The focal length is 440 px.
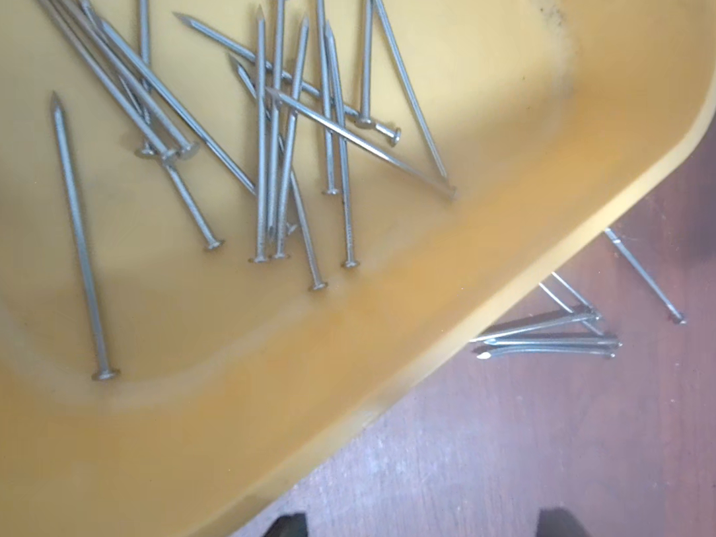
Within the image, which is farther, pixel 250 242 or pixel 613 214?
pixel 250 242

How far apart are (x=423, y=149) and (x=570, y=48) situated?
0.080 meters

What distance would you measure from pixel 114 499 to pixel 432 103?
14.8cm

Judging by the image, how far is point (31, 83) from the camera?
0.137m

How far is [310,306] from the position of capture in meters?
0.156

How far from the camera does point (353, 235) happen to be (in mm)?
162

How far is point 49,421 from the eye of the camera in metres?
0.131

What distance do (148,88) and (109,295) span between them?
0.191ft

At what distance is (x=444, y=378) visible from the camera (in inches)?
7.02

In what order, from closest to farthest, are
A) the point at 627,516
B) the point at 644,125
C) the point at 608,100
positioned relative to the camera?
1. the point at 644,125
2. the point at 608,100
3. the point at 627,516

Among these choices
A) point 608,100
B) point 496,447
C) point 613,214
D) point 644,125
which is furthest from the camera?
point 496,447

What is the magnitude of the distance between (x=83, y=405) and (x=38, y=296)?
3.1 centimetres

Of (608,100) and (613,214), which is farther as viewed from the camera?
(608,100)

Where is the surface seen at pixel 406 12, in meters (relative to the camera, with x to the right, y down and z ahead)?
(0.019, -0.088, 0.164)

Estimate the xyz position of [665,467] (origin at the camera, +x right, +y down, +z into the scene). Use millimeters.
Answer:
(168, 102, 217)

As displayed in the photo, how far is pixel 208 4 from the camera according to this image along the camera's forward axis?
5.79 inches

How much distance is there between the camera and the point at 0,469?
11.1 centimetres

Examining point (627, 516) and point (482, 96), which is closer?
point (482, 96)

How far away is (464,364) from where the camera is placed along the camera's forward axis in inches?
7.10

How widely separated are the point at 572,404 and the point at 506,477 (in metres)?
0.046

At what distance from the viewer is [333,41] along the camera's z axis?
0.154 meters

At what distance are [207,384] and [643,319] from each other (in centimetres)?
20.1

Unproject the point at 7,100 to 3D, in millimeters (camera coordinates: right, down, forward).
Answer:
(-92, -42, 136)
